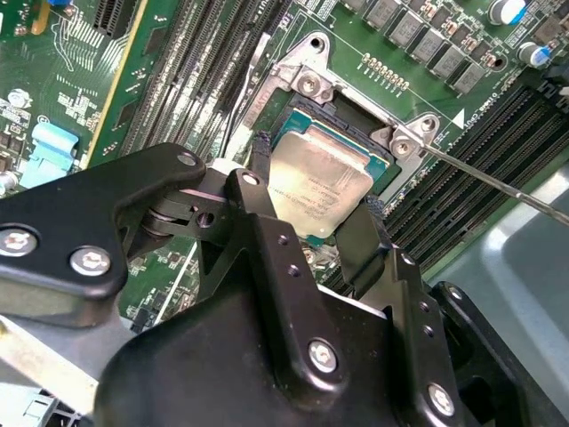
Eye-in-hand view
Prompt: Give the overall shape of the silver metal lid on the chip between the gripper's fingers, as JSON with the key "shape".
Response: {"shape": "rectangular"}

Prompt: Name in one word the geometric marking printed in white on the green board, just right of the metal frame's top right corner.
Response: Triangle

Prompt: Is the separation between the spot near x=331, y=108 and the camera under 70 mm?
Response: Nope.

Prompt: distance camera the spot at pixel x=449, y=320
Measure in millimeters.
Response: Approx. 107 mm.

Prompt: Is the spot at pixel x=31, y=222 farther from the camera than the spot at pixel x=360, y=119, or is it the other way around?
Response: The spot at pixel x=360, y=119.

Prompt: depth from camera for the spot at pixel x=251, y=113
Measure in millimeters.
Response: Approx. 144 mm.

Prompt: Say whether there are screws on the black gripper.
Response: Yes, there are.

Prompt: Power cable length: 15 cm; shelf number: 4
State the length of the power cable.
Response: 15 cm

